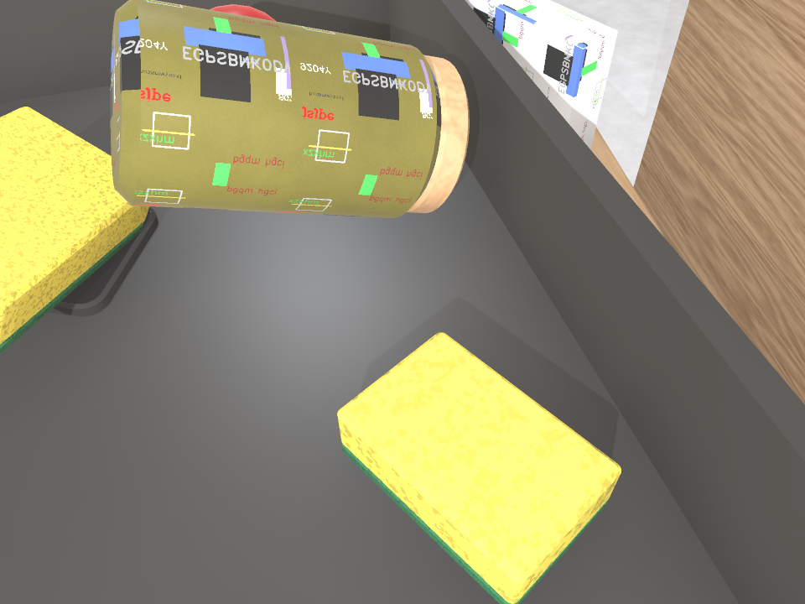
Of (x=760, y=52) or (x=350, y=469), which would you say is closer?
(x=350, y=469)

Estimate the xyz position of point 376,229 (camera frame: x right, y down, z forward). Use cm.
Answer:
(-1.4, -3.7, 35.2)

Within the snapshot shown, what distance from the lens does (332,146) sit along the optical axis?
282mm

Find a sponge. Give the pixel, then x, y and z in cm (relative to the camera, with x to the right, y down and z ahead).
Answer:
(477, 465), at (2.5, 5.5, 23.0)

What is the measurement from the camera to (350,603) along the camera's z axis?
0.746 ft

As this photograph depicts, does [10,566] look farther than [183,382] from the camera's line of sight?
No

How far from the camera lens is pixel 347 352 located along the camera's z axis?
0.978 ft

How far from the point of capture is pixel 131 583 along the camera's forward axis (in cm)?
23.3

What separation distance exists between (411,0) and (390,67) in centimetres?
15.0

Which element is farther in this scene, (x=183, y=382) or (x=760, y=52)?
(x=760, y=52)

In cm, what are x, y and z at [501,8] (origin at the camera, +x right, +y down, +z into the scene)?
(5.3, -15.7, 36.5)

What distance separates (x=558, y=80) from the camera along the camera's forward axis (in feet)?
1.174

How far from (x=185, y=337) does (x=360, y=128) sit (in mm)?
121

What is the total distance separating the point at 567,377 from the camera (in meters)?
0.288

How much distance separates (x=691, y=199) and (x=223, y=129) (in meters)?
0.875

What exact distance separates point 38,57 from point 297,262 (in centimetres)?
23.6

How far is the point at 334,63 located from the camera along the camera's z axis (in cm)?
28.1

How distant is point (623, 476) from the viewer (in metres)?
0.257
